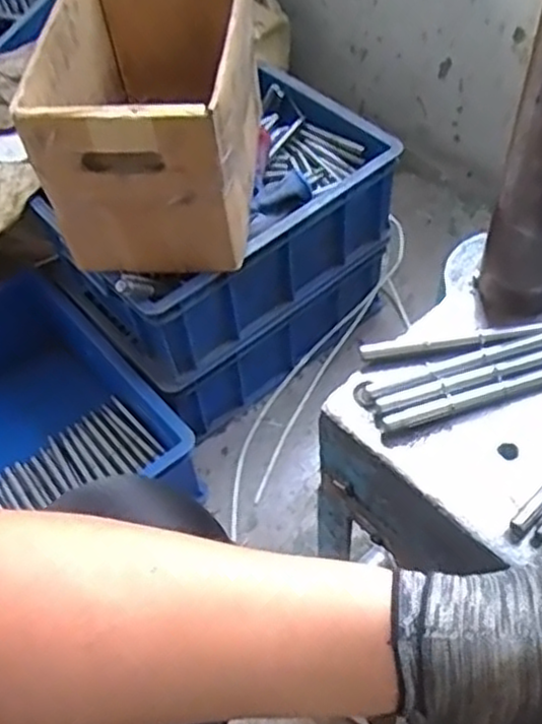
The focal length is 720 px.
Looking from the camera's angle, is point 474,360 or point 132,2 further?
point 132,2

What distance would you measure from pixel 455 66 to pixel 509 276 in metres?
0.814

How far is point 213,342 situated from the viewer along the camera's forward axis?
898 millimetres

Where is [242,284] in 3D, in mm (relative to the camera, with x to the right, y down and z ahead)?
(-33, -90, 848)

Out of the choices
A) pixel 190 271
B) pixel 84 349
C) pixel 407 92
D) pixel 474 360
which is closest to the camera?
pixel 474 360

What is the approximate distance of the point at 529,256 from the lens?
0.493 m

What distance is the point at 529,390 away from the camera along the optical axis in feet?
1.598

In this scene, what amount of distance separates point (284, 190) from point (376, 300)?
0.814 feet

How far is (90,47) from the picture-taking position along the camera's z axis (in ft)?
2.757

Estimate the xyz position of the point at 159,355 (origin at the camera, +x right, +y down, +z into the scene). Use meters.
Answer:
(-0.136, -0.007, 0.888)

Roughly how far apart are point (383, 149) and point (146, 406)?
448 millimetres

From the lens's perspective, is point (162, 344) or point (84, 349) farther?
point (84, 349)

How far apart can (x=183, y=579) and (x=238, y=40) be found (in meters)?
0.572

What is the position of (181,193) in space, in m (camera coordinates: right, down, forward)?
(-0.087, -0.165, 0.715)

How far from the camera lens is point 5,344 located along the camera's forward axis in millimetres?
1012

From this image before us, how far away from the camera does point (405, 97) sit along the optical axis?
1312 mm

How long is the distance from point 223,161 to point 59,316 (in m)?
0.418

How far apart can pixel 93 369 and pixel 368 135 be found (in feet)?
1.570

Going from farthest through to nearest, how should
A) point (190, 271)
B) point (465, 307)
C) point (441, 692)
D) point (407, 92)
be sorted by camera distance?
point (407, 92) > point (190, 271) > point (465, 307) > point (441, 692)

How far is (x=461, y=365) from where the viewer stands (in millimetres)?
494

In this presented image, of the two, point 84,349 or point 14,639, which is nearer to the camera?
point 14,639

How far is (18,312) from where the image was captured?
3.252ft

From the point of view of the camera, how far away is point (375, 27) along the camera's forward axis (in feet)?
4.141
